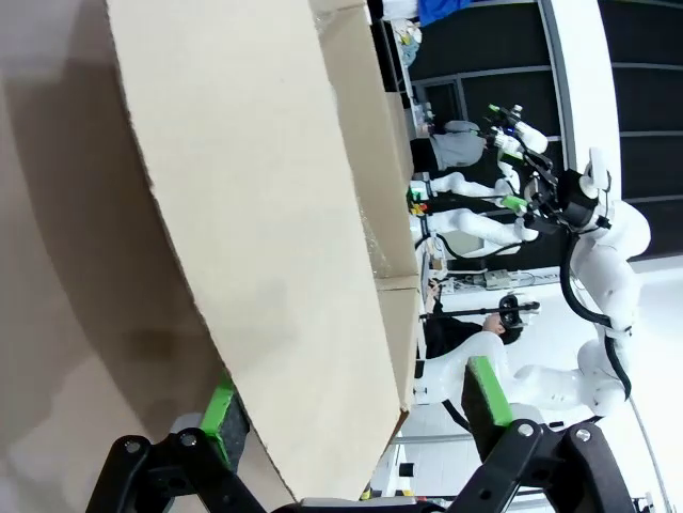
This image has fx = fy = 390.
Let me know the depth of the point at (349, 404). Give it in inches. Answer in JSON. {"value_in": 8.1}
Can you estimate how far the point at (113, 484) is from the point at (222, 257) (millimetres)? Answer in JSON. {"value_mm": 81}
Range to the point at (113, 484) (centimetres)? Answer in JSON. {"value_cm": 7.2}
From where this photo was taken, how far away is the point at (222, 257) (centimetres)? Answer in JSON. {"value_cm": 12.8}
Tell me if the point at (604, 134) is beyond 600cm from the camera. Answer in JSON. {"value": false}
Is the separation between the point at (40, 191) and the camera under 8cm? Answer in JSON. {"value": false}
